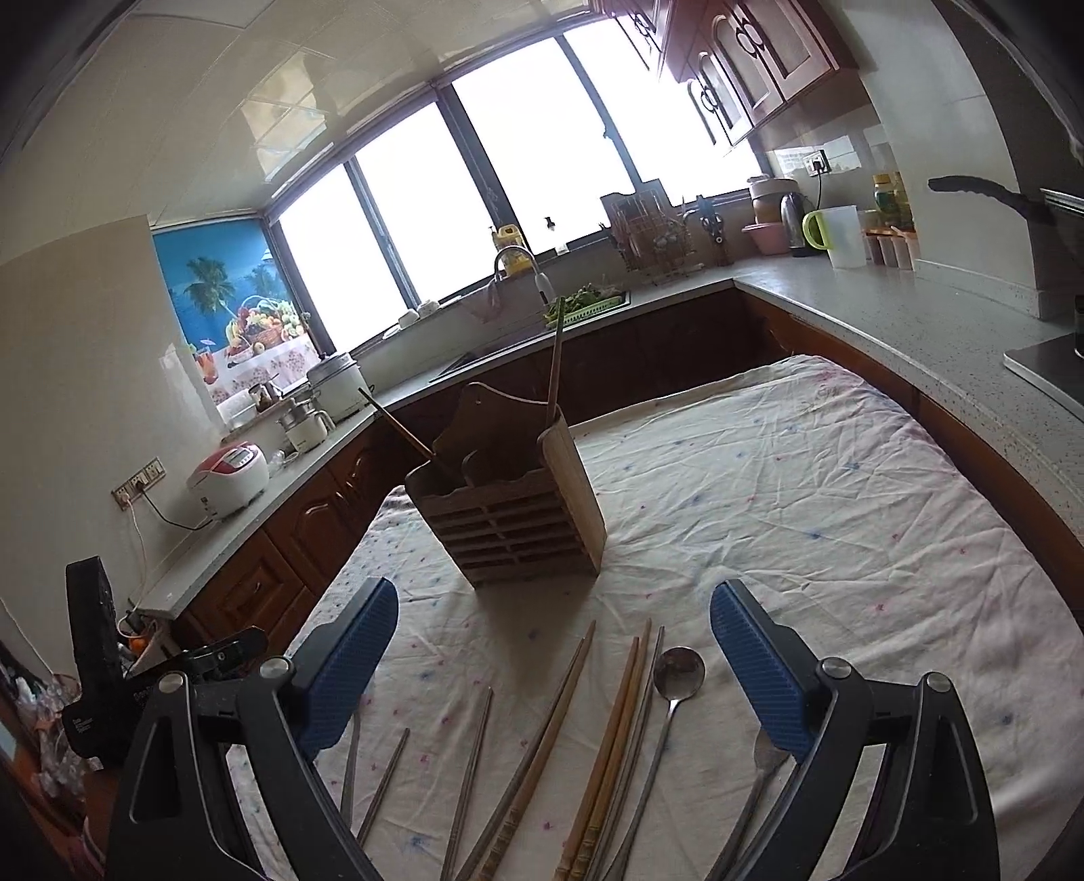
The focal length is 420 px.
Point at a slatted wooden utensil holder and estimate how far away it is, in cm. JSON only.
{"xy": [525, 515], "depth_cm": 35.3}
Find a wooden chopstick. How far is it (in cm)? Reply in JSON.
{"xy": [600, 763], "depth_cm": 20.7}
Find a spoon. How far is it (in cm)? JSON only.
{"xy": [679, 671], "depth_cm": 23.7}
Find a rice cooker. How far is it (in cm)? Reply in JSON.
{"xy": [231, 475], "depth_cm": 107.5}
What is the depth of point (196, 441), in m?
1.254
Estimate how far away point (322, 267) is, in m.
2.049
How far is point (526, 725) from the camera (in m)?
0.254
